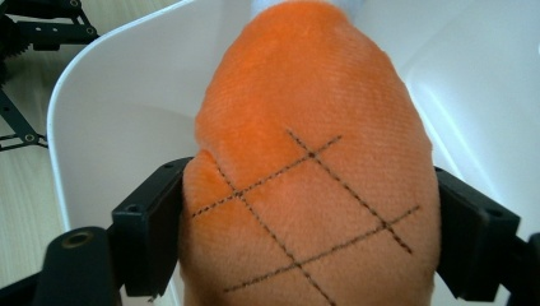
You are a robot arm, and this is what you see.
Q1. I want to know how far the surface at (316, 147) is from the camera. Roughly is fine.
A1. About 7 cm

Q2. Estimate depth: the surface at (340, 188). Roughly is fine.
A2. About 7 cm

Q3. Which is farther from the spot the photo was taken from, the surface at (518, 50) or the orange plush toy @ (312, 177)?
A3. The surface at (518, 50)

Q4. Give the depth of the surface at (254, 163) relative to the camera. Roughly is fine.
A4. About 7 cm

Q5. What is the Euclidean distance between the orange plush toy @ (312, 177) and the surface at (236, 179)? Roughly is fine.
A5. About 2 cm

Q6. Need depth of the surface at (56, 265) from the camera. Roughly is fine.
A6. About 5 cm

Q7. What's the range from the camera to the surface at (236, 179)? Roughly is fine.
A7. About 7 cm

